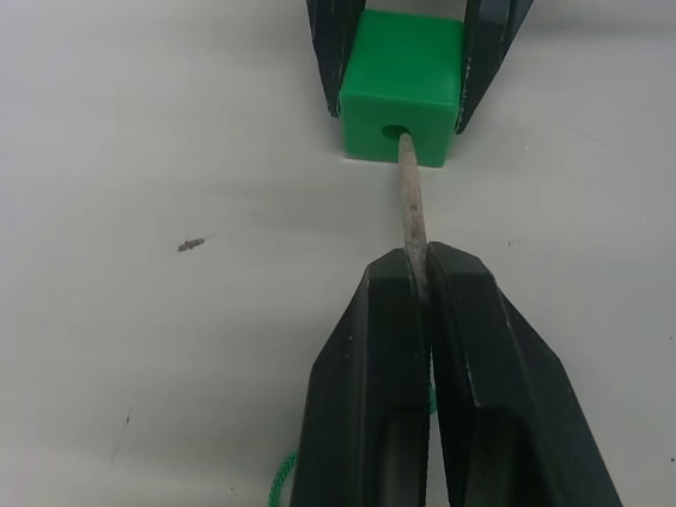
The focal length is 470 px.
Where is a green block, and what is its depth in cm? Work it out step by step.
Location: (401, 85)
Edges: (393, 162), (408, 14)
Size in the image = √((408 − 393)² + (162 − 14)²) = 149 px
Physical size ≈ 3.9 cm
Depth = focal length × physical size / size in the image = 470 × 3.9 / 149 = 12.3 cm
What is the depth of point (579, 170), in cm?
12.6
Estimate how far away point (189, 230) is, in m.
0.124
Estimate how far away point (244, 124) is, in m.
0.137
